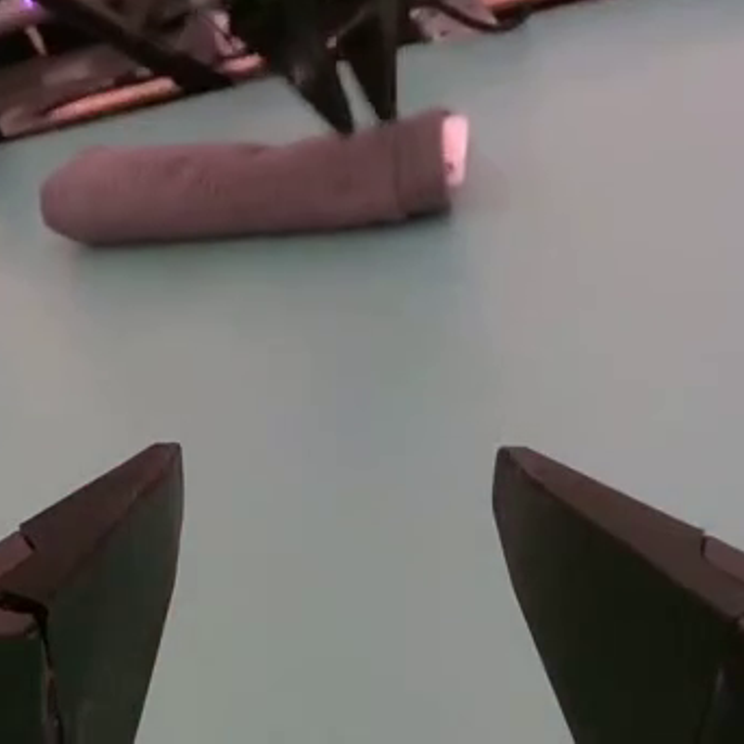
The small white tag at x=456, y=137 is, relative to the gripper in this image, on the right.
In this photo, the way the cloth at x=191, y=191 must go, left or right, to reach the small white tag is right.
